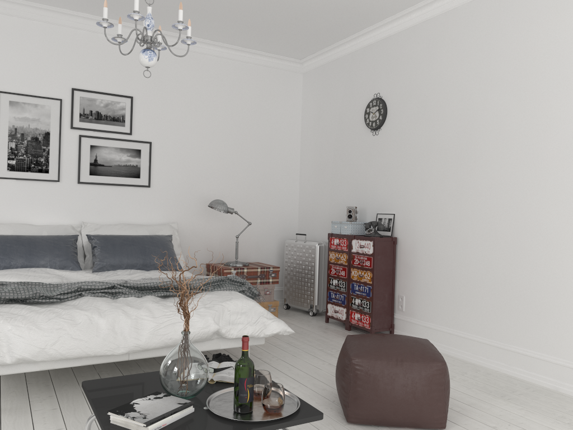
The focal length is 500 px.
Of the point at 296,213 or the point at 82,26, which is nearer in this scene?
the point at 82,26

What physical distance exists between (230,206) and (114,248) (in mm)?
1599

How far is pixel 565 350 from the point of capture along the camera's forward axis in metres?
3.29

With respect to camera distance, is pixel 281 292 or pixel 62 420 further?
pixel 281 292

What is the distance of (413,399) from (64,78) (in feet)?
14.2

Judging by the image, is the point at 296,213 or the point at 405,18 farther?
the point at 296,213

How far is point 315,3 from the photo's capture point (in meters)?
4.47

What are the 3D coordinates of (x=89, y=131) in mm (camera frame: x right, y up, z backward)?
(-1982, 843, -5001)

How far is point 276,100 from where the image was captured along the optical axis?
6.07 meters

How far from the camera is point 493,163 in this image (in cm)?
380

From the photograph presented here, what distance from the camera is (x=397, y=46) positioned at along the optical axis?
4.77 meters

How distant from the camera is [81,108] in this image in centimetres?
495

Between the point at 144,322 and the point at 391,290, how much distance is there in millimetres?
2473

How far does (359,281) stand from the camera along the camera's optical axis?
492 cm

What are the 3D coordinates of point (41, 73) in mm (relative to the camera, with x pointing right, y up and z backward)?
(-2360, 1364, -4772)

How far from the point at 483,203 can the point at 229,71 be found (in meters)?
3.29

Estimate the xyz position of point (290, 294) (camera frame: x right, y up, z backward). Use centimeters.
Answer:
(4, -92, -576)

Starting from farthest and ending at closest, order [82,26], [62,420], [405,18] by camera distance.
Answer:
[82,26] > [405,18] > [62,420]

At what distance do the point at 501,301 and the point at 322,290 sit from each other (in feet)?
7.05

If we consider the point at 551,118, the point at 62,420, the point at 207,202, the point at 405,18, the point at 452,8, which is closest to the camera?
the point at 62,420

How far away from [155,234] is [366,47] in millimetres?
2909

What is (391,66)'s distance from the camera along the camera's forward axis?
483cm

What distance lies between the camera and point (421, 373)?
2597mm
